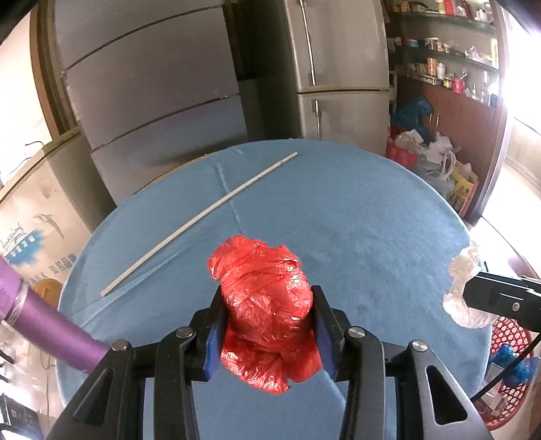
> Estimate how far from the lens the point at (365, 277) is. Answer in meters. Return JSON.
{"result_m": 0.268}
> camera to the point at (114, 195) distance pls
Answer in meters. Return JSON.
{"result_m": 0.665}
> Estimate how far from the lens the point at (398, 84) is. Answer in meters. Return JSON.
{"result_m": 1.187}
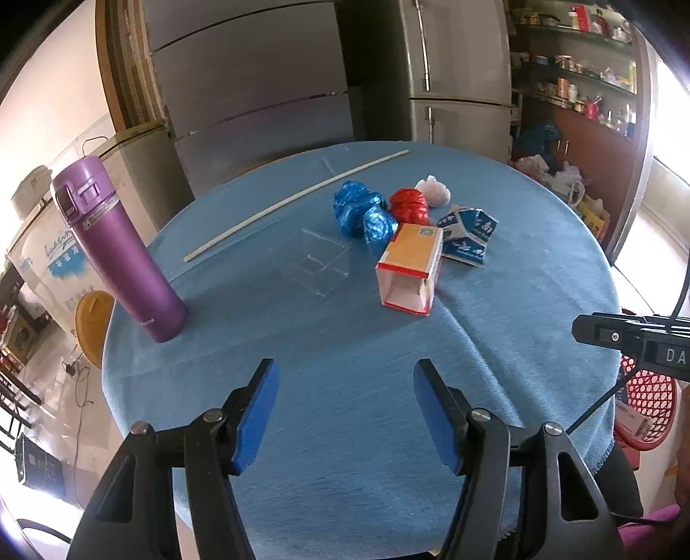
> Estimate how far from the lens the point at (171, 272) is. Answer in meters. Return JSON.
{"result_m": 0.352}
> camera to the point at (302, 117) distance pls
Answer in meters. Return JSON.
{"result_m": 0.671}
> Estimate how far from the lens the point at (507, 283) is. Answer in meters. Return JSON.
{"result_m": 0.254}
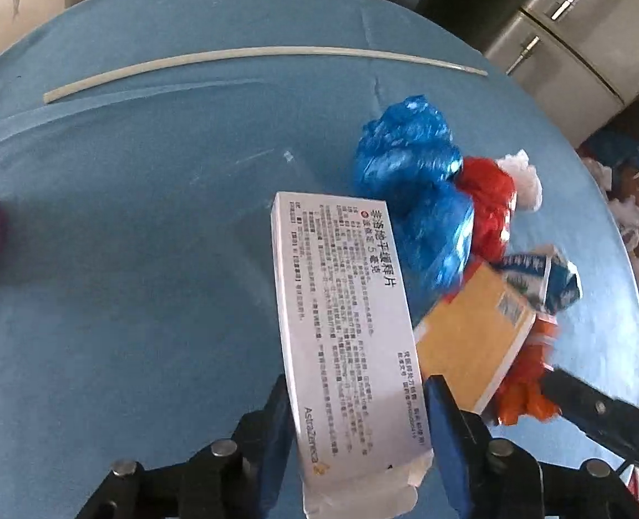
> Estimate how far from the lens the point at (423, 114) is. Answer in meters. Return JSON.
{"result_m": 0.165}
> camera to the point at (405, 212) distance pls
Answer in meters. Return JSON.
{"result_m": 0.174}
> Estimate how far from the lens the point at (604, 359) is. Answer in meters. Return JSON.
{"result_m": 0.217}
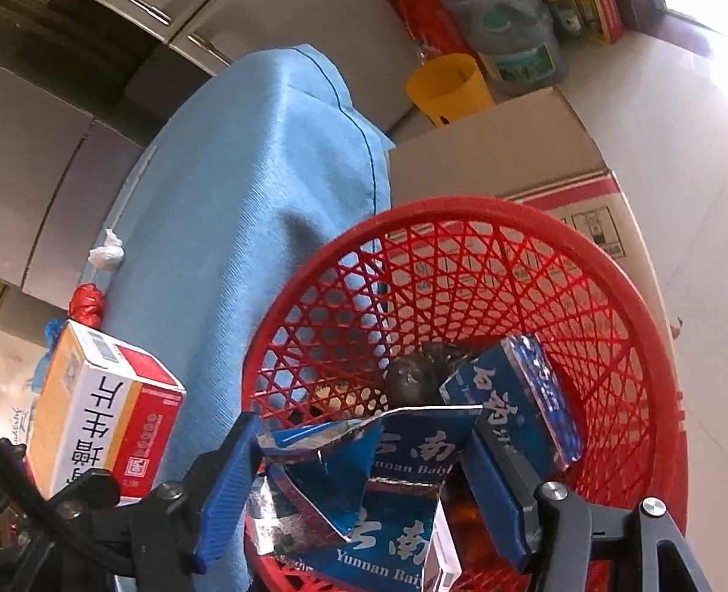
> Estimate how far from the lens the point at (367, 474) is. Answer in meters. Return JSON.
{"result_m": 0.107}
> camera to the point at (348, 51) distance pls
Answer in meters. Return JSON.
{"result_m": 0.866}
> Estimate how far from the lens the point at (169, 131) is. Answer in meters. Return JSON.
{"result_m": 0.551}
